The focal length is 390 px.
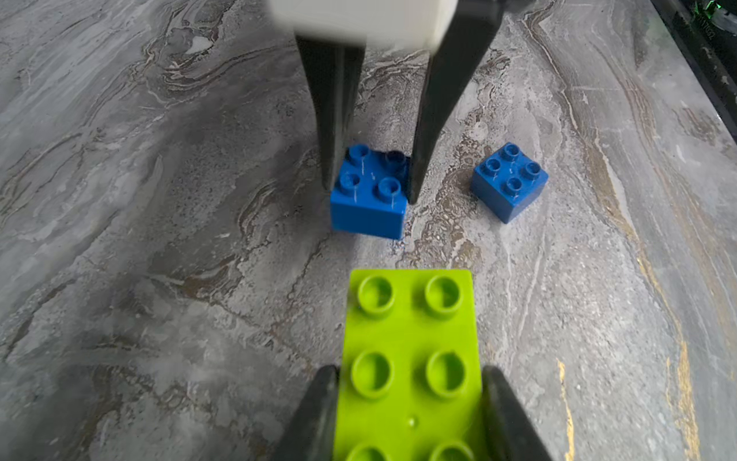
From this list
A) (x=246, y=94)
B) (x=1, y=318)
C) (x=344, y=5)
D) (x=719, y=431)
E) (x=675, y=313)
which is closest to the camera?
(x=344, y=5)

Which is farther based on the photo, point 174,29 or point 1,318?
point 174,29

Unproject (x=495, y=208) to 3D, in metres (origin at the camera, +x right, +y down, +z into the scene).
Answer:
(0.075, -0.013, 0.222)

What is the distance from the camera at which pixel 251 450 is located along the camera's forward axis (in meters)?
0.186

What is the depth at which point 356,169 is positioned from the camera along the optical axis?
0.173m

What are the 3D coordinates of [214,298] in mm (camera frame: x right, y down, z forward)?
(-78, 30, 218)

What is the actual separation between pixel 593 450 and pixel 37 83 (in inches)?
16.33

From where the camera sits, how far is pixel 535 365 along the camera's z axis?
0.618 ft

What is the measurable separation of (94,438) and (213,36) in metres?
0.266

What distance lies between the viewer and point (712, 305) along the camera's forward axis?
19.2 cm

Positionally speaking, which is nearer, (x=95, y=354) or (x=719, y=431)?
(x=719, y=431)

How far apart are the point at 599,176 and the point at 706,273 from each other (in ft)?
0.246

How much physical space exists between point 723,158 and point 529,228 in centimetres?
15.2

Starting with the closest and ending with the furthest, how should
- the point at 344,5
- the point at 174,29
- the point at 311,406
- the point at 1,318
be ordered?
the point at 344,5
the point at 311,406
the point at 1,318
the point at 174,29

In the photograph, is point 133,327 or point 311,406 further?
point 133,327

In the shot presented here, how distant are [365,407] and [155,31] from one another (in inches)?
13.95

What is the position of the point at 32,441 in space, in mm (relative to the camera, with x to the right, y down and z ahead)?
(-140, 81, 196)

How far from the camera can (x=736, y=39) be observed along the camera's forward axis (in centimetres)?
26.8

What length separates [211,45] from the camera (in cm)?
31.6

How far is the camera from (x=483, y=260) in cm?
21.4

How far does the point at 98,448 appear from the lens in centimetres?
19.2

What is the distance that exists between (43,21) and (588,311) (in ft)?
1.527

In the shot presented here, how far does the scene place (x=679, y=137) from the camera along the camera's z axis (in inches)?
9.53
